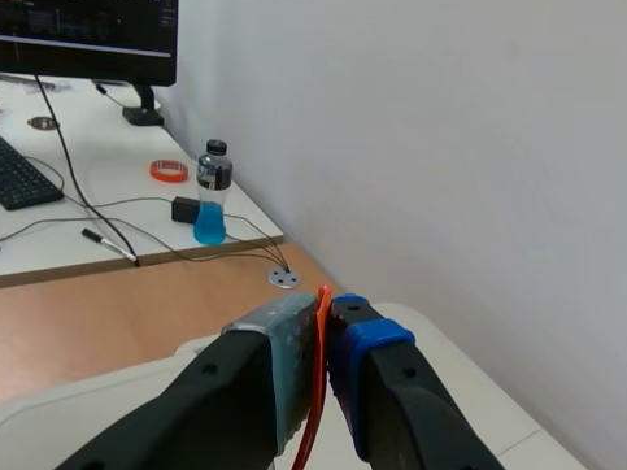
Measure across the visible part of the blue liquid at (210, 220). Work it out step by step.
Actual size: about 8.9 cm
Edge pixels: (210, 203), (210, 244)
Apparent size = 244 - 203 = 41 px
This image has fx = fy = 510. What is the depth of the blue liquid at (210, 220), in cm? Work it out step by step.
Depth = focal length * actual size / apparent size = 510 * 8.9 / 41 = 110.7 cm
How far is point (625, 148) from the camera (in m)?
0.595
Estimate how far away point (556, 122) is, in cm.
65.3
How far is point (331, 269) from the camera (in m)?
1.117
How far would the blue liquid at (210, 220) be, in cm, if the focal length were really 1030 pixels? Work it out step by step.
Depth = focal length * actual size / apparent size = 1030 * 8.9 / 41 = 223.6 cm
